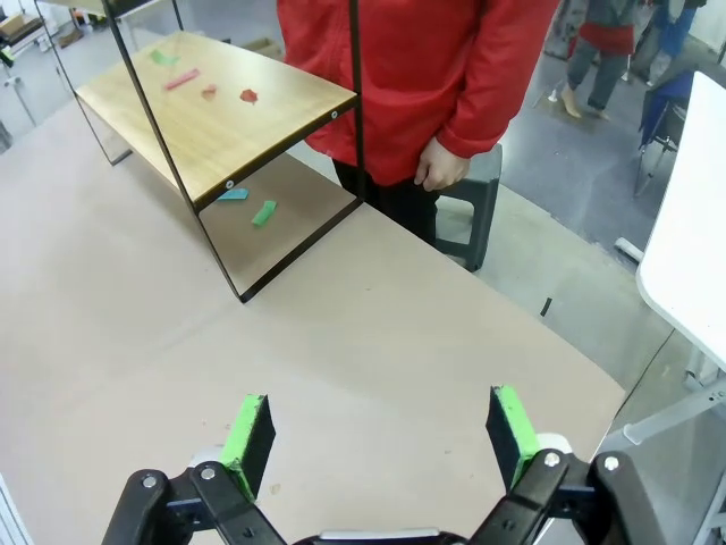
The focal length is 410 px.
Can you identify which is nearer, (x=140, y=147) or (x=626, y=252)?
(x=140, y=147)

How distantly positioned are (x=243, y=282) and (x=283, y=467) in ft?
0.711

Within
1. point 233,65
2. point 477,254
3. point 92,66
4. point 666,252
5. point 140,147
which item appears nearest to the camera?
point 140,147

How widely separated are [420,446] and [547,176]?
5.733ft

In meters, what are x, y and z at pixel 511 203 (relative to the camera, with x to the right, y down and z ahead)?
(0.633, -0.346, 1.665)

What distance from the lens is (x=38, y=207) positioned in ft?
1.805

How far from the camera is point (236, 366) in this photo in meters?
0.408

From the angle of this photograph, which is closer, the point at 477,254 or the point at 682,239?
the point at 682,239

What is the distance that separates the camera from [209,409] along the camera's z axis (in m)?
0.382

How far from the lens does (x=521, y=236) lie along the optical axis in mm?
1566

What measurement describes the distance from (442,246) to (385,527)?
3.972ft

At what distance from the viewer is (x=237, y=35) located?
2.637 metres

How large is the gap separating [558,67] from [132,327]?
9.945ft

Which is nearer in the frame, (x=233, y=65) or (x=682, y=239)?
(x=233, y=65)

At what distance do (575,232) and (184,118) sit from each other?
1.620 meters

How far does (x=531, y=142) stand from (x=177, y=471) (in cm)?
209.0

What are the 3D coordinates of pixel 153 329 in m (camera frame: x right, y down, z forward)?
(-0.244, 0.053, 0.429)

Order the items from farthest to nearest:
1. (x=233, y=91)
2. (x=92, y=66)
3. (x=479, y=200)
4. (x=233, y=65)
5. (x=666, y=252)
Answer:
1. (x=92, y=66)
2. (x=479, y=200)
3. (x=666, y=252)
4. (x=233, y=65)
5. (x=233, y=91)

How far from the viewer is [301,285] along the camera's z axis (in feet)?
1.514

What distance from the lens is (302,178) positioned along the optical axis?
0.559 metres

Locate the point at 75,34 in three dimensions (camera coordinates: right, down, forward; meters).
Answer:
(-3.392, -2.924, 3.267)

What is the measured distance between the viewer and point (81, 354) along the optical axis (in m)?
0.410

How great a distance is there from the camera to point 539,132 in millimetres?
1951
